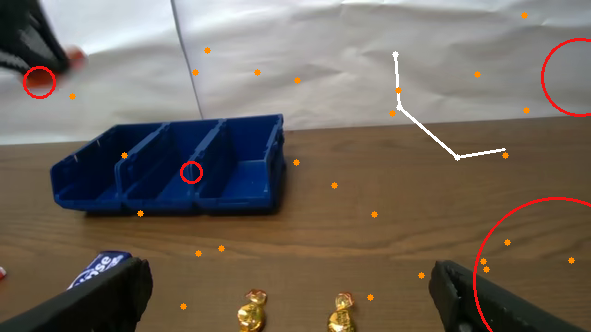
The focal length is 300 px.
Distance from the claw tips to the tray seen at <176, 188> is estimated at 0.408 m.
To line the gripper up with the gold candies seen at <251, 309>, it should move 0.039 m left and 0.160 m down.
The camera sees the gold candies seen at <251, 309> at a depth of 0.265 m.
